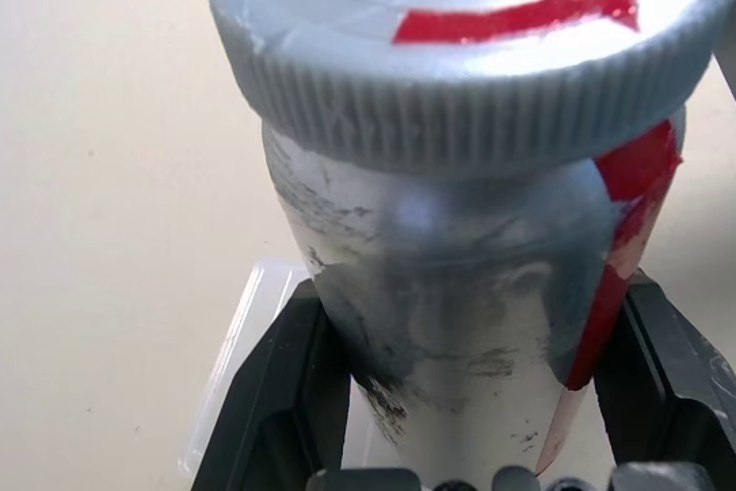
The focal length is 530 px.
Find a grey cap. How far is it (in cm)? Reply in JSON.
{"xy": [359, 54], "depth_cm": 5.7}
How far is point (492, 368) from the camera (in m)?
0.094
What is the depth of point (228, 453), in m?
0.082
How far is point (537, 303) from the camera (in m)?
0.082
